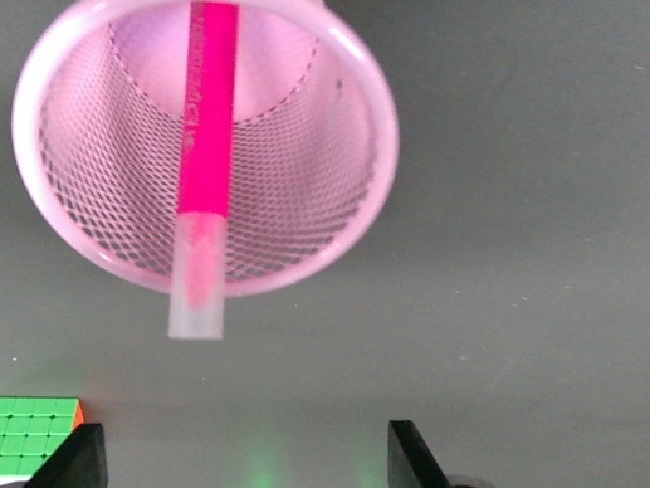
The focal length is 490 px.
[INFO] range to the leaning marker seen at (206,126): 133 millimetres
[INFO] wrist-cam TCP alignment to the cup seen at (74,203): Left 44 millimetres; up 83 millimetres
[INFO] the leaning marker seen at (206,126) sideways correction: Left 9 millimetres
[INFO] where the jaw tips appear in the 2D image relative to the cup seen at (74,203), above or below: Below
